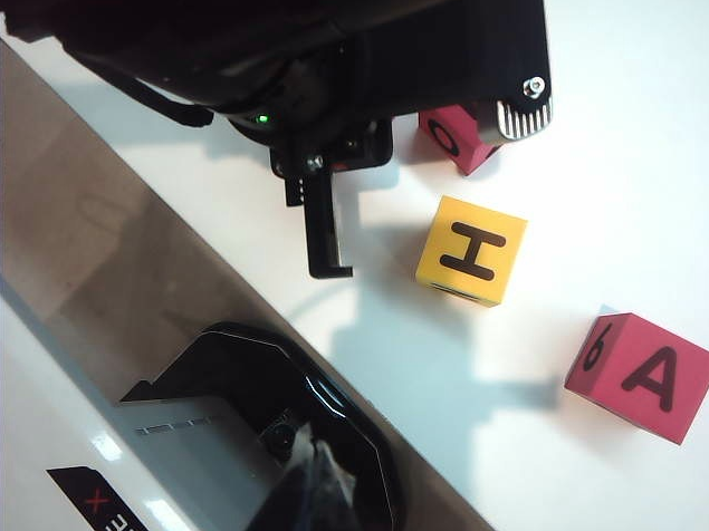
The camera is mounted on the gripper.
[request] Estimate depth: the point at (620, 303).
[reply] 320 millimeters
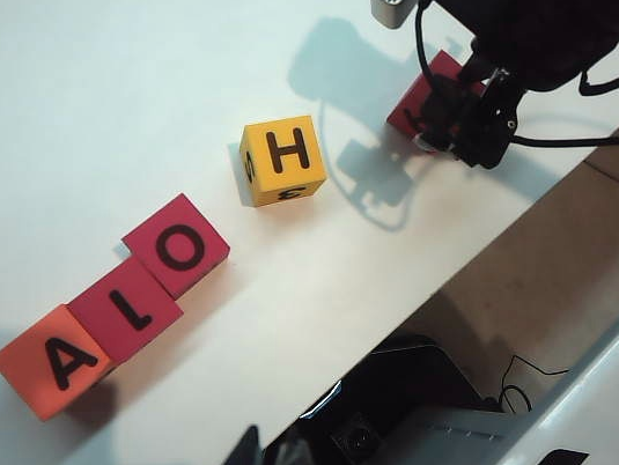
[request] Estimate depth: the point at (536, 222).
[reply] 1352 millimeters
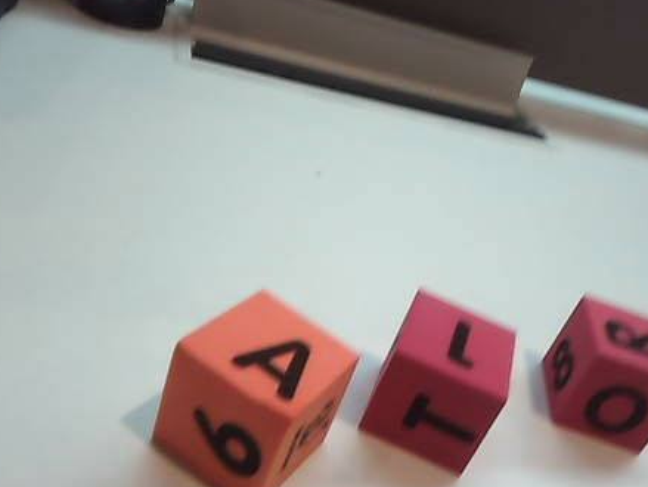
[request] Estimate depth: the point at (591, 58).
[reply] 765 millimeters
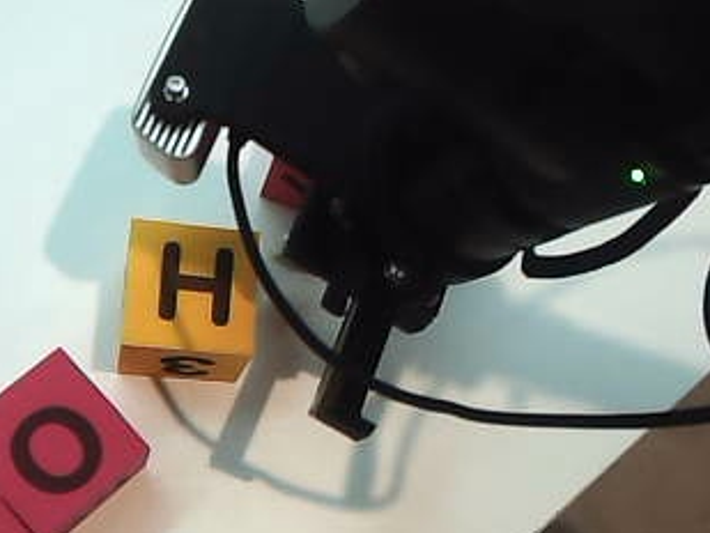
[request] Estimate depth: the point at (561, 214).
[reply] 305 millimeters
